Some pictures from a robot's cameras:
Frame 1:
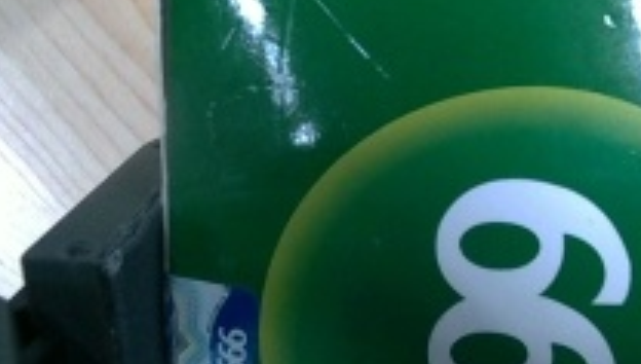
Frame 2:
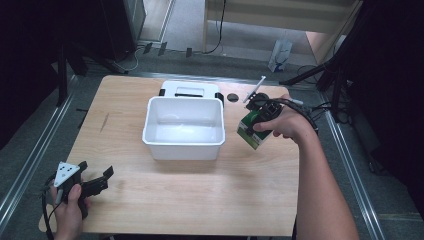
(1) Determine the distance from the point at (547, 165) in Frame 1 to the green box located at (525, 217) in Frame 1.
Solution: 0.6 cm
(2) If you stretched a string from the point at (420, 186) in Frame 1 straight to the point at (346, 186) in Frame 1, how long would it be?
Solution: 0.8 cm
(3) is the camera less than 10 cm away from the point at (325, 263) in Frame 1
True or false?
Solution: true
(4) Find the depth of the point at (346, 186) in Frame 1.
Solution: 7.2 cm
